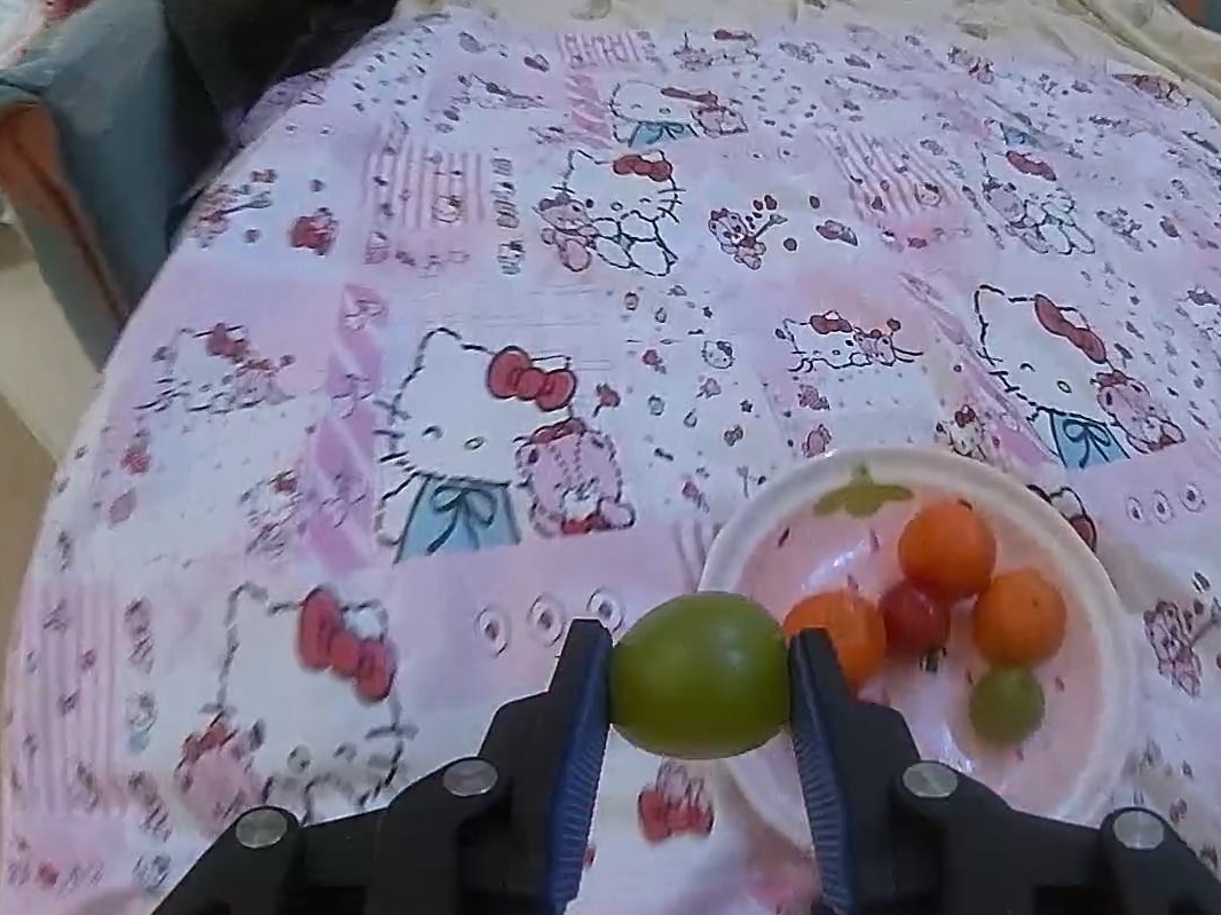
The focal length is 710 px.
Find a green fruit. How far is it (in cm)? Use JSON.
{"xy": [701, 670], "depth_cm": 11.1}
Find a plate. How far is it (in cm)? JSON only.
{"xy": [821, 525], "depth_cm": 31.2}
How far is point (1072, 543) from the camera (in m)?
0.302
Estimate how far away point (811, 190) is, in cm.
45.9
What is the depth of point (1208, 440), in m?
0.346
